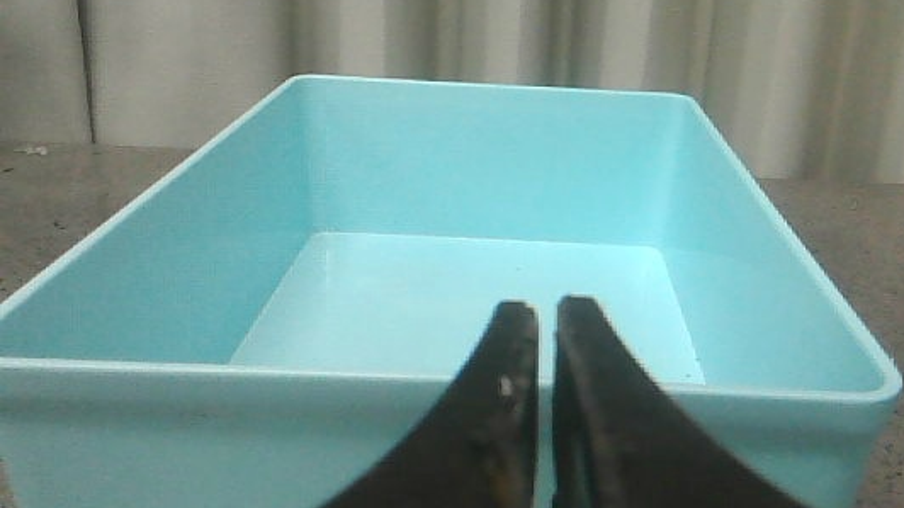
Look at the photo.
The distance separating the light turquoise-blue box at x=228, y=352 from the fingertips is thirty-one centimetres.
